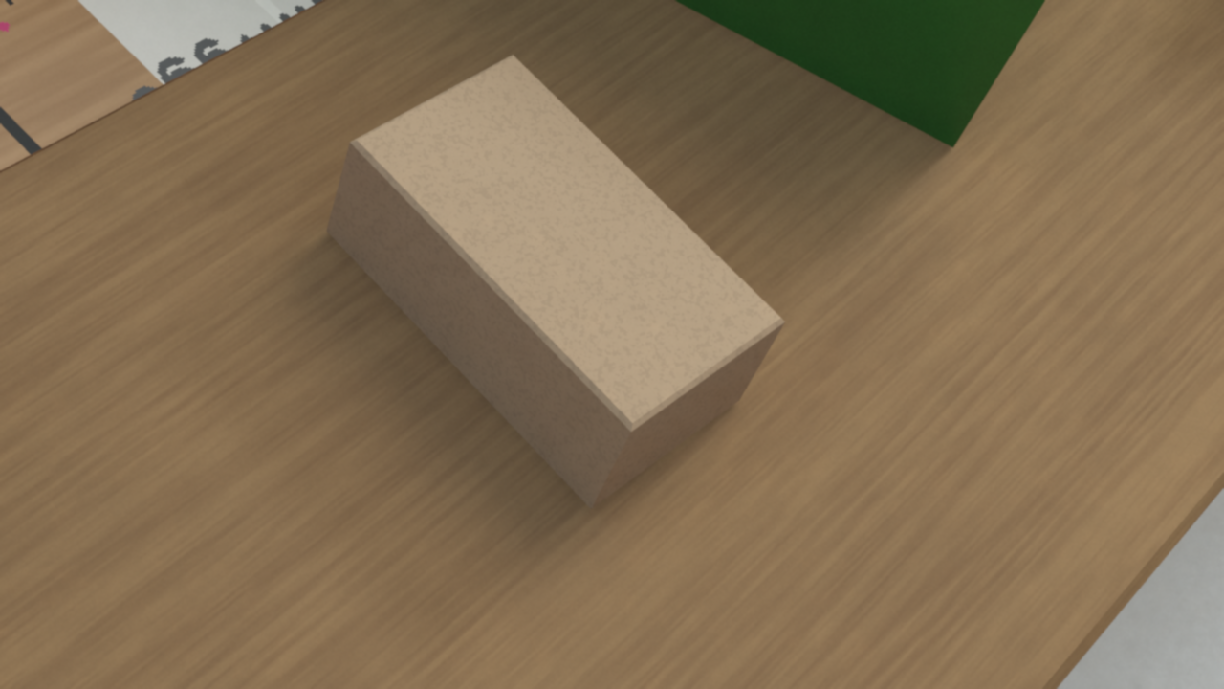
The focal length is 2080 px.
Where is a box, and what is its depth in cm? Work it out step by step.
Position in the image: (550, 276)
Endpoints: (402, 115), (700, 428)
Size in pixels = sqrt((700 - 402)**2 + (428 - 115)**2) = 432 px
Physical size ~ 7.3 cm
Depth = focal length * physical size / size in pixels = 2080 * 7.3 / 432 = 35.1 cm
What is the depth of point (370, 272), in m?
0.36
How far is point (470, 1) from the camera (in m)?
0.41
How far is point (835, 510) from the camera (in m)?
0.36
